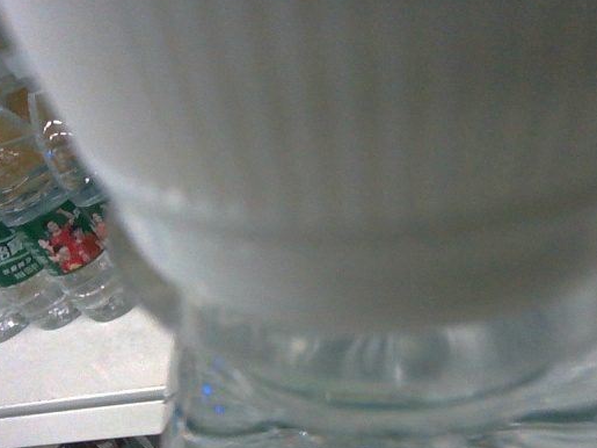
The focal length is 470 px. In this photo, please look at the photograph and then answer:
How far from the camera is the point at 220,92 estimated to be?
20.4 centimetres

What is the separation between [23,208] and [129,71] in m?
0.209

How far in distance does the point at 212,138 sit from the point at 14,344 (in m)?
0.374

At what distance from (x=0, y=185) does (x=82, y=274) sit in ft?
0.300

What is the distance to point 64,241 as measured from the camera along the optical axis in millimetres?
379

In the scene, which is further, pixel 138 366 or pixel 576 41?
pixel 138 366

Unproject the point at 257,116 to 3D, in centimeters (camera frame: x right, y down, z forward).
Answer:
(-1.7, -4.6, 20.4)

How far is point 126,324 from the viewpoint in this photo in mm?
424

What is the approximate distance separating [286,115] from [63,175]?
242mm

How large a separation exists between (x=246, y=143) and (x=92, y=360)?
28.7 cm

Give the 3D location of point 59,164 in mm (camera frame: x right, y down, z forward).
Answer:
(-180, -45, 361)

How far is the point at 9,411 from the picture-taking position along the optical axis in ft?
1.259

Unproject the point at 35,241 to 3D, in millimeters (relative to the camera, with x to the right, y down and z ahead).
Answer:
(-208, 15, 376)

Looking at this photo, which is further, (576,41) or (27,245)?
(27,245)

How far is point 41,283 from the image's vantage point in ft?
1.389

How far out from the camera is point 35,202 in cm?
36.5

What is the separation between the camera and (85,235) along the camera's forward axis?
1.269 feet

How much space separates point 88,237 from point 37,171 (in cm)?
6.3

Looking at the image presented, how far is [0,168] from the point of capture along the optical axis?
36.4 cm

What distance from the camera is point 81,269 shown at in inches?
15.53
